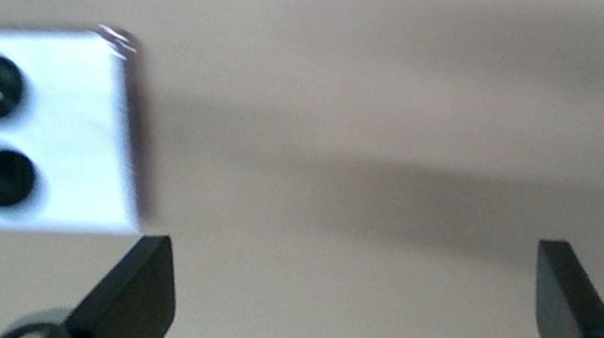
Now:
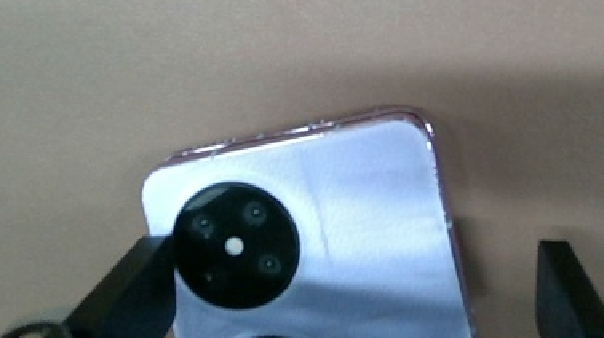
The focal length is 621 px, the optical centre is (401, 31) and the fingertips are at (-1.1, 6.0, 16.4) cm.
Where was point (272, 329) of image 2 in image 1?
[12, 145]
